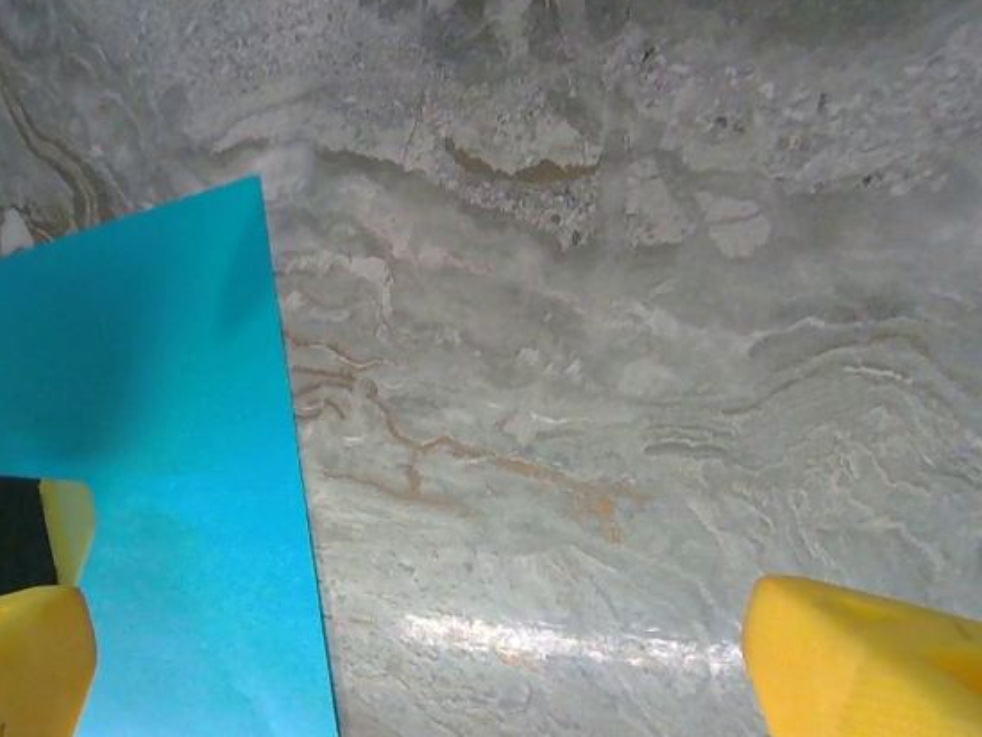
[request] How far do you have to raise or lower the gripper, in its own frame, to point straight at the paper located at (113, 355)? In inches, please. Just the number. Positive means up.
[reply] -1.4
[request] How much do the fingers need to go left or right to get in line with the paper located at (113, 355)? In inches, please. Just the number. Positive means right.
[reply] -4.2
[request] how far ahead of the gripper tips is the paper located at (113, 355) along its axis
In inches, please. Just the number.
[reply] 6.1
